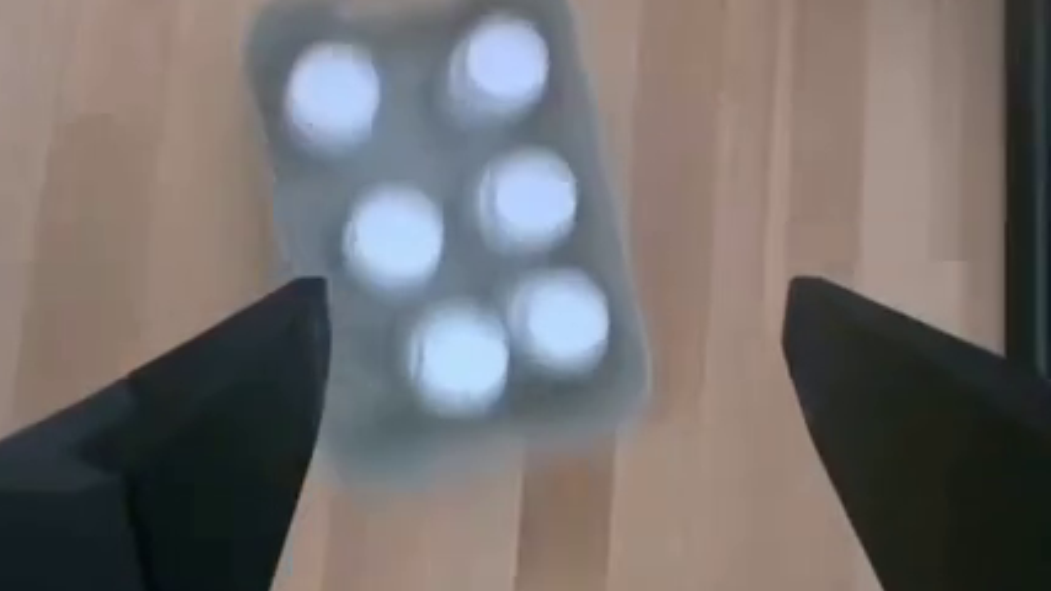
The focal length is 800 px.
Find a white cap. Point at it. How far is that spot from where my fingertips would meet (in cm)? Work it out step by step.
Where the fingertips would meet: pixel (549, 328), depth ≈ 10.9 cm
White cap: pixel (456, 350), depth ≈ 31.8 cm
Forward = object depth − fingertip depth = 31.8 − 10.9 = 20.9 cm
Right of the fingertips ≈ -1.7 cm
Down from the fingertips ≈ 4.5 cm
Distance = √(forward² + right² + down²) = √(20.9² + (-1.7)² + 4.5²) = 21.4 cm
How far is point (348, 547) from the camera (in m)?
0.37
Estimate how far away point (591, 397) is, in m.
0.33
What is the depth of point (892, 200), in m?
0.46
